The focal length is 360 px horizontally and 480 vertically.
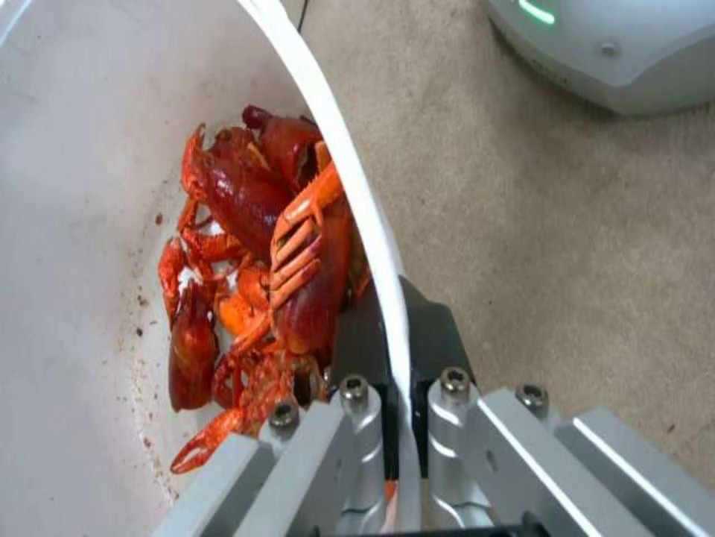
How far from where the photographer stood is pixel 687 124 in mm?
554

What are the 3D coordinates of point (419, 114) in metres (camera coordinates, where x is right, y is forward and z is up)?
(0.134, 0.775, 0.247)

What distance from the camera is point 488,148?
27.54 inches

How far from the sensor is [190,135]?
21.6 centimetres

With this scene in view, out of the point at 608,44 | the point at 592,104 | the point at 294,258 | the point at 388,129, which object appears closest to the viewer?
the point at 294,258

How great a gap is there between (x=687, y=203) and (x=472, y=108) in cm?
36.0

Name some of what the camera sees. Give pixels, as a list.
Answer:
- shrimp (254,254)

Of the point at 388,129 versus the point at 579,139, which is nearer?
the point at 579,139

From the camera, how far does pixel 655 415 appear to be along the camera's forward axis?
0.558 m

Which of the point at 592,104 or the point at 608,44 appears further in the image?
the point at 592,104

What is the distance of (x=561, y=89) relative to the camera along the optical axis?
64.0 centimetres

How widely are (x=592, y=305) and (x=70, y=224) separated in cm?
68.8

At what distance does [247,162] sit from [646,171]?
649 mm

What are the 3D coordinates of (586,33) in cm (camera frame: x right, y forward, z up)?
(30.1, 47.3, 23.2)

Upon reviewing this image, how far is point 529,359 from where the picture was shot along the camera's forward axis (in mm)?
649

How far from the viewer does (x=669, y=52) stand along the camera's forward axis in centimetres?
44.1

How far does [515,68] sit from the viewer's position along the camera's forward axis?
0.680 meters

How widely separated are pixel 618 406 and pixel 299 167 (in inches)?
24.99
